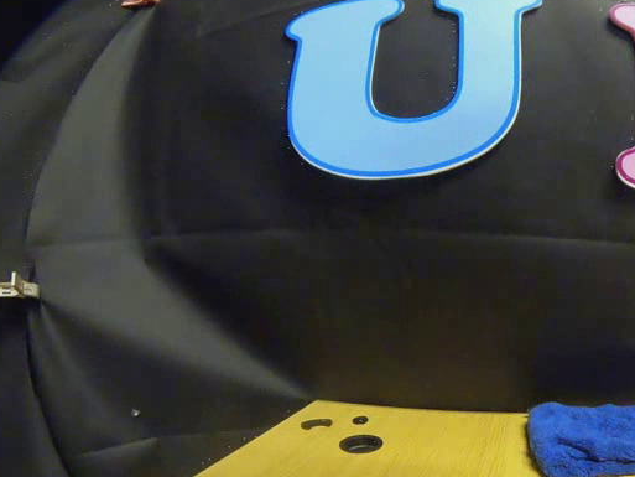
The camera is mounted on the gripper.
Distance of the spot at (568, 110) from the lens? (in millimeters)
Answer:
353 millimeters from the camera.
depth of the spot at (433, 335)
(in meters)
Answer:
Roughly 0.467 meters from the viewpoint.
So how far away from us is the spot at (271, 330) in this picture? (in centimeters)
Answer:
It's 56.9 centimeters away.
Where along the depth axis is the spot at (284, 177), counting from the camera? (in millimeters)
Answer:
Close to 505 millimeters.
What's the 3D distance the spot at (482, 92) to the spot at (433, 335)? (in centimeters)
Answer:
Straight line: 34.2 centimeters.
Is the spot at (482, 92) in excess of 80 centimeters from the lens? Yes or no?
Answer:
no
